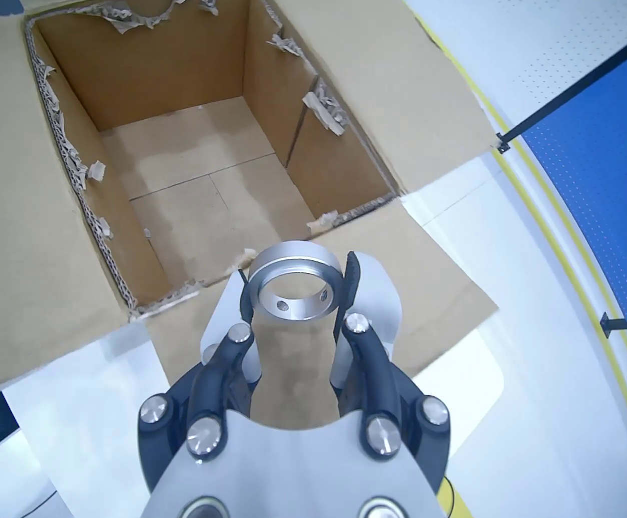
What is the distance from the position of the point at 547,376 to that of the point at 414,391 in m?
1.868

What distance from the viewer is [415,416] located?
6.7 centimetres

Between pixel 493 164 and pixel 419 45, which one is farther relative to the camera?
pixel 493 164

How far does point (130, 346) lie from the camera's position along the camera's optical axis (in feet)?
0.868

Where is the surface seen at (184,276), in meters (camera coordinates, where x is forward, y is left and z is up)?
(0.301, 0.164, -0.026)

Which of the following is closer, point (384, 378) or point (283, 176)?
point (384, 378)

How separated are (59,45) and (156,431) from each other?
392mm

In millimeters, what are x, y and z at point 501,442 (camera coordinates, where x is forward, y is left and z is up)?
(1080, -876, -853)

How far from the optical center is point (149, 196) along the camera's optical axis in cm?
31.2

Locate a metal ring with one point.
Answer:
(291,258)

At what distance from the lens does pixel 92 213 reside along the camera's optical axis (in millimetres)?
157

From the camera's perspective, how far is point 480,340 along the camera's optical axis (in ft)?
1.292

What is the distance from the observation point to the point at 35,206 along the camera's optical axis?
14.0 cm

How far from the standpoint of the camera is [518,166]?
1661 millimetres

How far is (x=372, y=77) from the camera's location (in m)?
0.240

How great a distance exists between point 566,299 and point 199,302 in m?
2.190

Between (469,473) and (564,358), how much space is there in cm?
96.9

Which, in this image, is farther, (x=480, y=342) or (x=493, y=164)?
(x=493, y=164)
